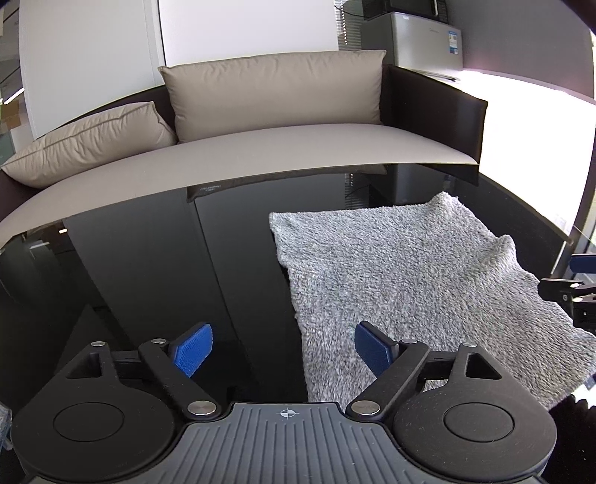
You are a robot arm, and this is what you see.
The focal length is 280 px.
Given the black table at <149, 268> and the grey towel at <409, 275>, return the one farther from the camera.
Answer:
the black table
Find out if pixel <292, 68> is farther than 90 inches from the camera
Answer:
no
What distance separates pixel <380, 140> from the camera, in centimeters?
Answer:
approx. 85.2 centimeters
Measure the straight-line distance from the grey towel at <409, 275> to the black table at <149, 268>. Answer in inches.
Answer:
approx. 10.1 inches
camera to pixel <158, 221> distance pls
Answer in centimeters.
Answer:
approx. 35.8 centimeters
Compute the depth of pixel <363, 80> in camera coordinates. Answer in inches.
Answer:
approx. 40.7 inches
